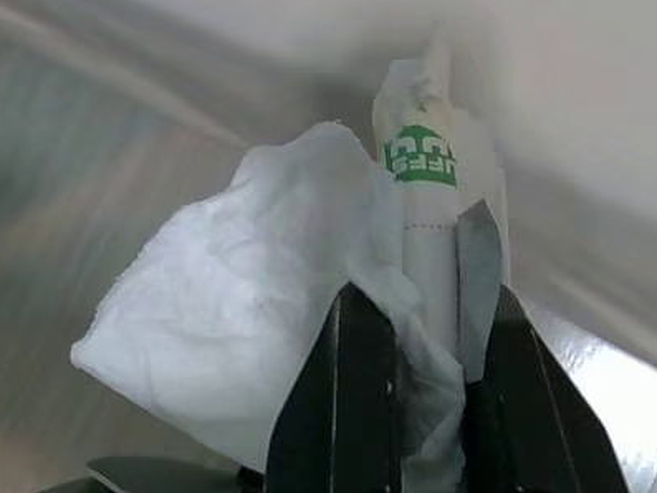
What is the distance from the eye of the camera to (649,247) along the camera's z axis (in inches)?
7.50

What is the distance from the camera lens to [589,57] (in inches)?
7.51

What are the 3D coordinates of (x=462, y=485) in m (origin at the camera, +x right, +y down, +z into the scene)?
(0.015, 0.026, 0.075)

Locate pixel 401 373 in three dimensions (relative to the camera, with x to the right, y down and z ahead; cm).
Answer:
(0.9, 1.5, 7.9)

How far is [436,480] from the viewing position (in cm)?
7.5

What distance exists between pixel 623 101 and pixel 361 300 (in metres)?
0.139

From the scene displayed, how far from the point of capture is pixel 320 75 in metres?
0.223

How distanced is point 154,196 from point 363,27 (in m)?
0.600

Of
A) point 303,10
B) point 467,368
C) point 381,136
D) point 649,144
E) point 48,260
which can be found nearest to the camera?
point 467,368

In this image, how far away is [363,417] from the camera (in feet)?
0.222

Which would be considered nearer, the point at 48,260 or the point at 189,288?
the point at 189,288

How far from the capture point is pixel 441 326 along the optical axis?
81 mm

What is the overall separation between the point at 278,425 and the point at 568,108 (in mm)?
153

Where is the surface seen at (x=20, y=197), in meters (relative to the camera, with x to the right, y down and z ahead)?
(-0.373, -0.061, 0.829)

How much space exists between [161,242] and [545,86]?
0.123 m

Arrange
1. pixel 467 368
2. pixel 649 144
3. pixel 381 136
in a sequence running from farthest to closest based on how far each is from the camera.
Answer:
pixel 649 144 > pixel 381 136 > pixel 467 368

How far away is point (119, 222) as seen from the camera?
2.577 ft

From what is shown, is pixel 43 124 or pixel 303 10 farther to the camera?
pixel 43 124

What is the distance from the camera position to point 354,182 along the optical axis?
11.8cm

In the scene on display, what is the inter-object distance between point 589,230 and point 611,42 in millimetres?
57

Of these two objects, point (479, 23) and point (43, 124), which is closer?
point (479, 23)

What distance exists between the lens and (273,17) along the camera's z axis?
23.1 cm
